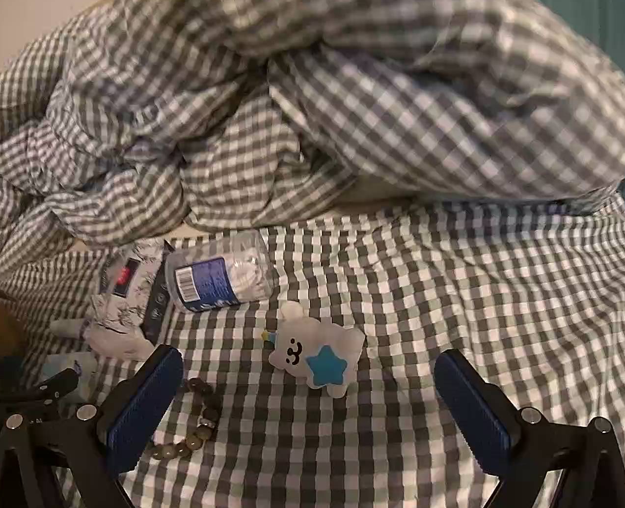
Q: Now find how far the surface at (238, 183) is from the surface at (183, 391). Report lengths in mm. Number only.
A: 217
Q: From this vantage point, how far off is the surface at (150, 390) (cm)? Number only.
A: 7.8
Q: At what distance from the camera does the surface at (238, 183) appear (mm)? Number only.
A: 318
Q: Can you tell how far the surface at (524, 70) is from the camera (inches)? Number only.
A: 4.1
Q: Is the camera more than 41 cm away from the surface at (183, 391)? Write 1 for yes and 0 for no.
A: 0
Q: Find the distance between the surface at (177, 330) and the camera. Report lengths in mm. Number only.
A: 264
